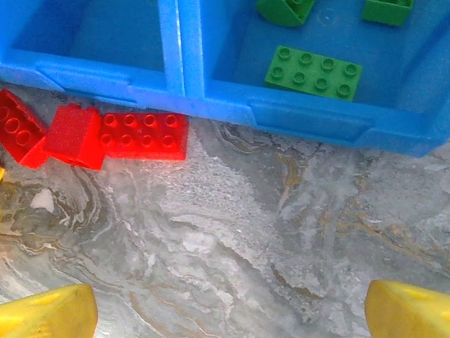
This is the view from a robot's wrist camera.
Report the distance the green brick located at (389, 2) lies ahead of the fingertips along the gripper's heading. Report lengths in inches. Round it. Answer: Approx. 8 inches.
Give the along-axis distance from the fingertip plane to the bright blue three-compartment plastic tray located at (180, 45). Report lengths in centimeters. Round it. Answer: 12 centimeters more.
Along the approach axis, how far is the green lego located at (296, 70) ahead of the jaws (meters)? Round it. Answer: 0.17 meters more.
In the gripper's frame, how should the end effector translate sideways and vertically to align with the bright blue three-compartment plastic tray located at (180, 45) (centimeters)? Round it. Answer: The sideways and vertical offset from the gripper's axis to the bright blue three-compartment plastic tray located at (180, 45) is 3 centimeters left and 6 centimeters up.
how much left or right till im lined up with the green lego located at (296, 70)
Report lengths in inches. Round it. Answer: Roughly 2 inches right for the green lego located at (296, 70).
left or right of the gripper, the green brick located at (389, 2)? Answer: Right, I think.
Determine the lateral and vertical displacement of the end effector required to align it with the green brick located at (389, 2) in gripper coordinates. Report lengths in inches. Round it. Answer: The sideways and vertical offset from the gripper's axis to the green brick located at (389, 2) is 5 inches right and 4 inches up.
